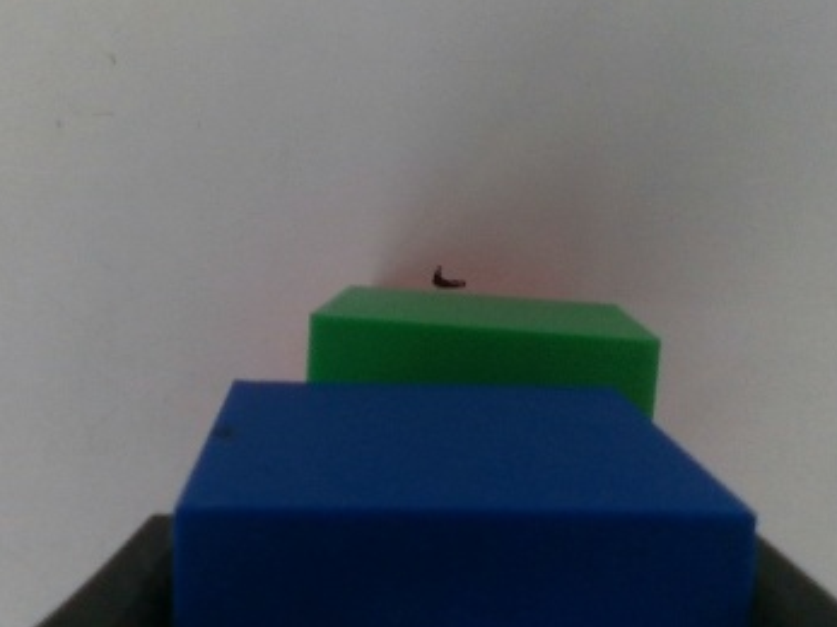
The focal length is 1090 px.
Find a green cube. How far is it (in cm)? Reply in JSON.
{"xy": [394, 336], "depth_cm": 16.7}
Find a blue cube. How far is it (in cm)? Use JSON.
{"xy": [464, 553], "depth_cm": 10.1}
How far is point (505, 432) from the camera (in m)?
0.128
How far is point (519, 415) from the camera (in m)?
0.136
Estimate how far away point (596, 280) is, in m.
0.248
